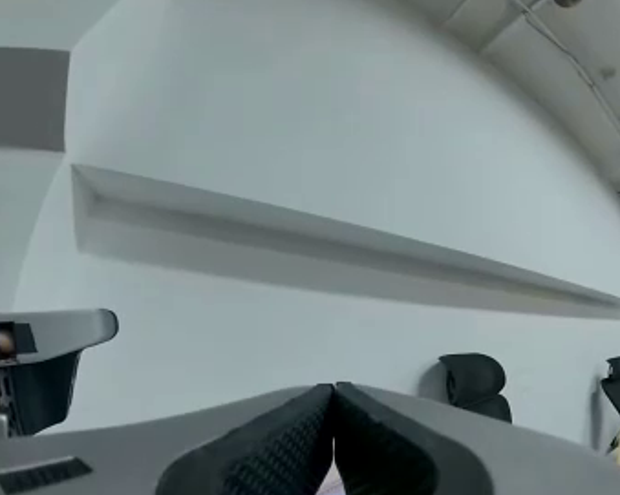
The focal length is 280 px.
### Give me the depth of the spot at x=419, y=282. I need it in centimeters. A rough figure will do.
91cm

### What's the depth of the spot at x=463, y=106 in this frame (centimeters)? A rough figure will do.
112cm

### Range to the spot at x=346, y=163 (centimeters)? A rough figure will do.
74cm

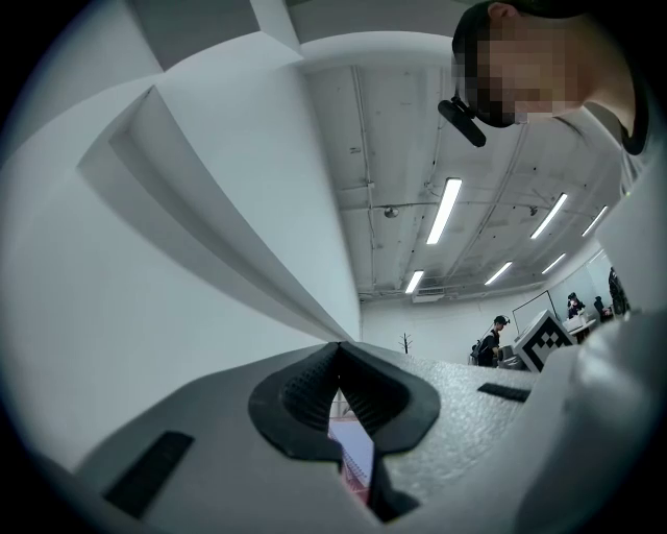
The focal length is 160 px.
### Give me the depth of the spot at x=392, y=326. I need it in centimeters. A rough figure will do.
499cm

### What's the depth of the spot at x=366, y=299 in this frame (centimeters)? A rough figure will do.
552cm

### Range to the spot at x=396, y=245 (centimeters)? A rough figure will do.
329cm

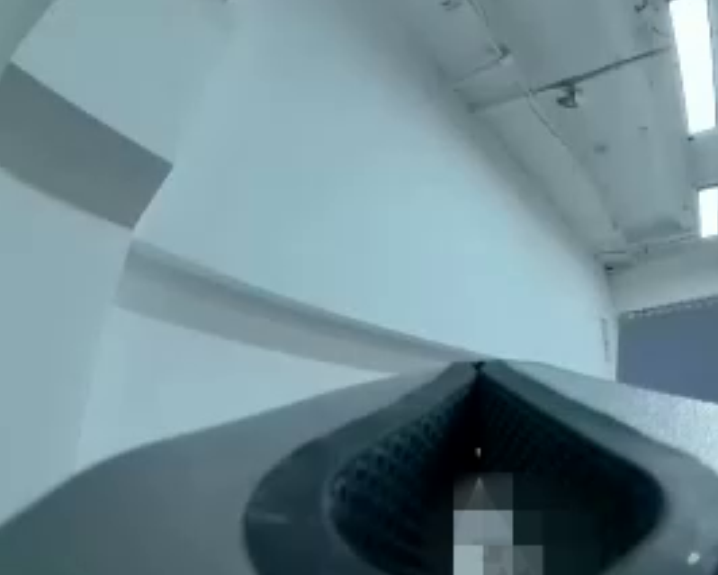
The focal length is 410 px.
### Give me the depth of the spot at x=395, y=349. I need it in centimeters. A rough figure will do.
196cm

### What's the depth of the spot at x=535, y=49 in this frame (centimeters)? A rough figure will do.
216cm

### Range to the spot at x=538, y=209 (centimeters)? A rough figure will do.
338cm

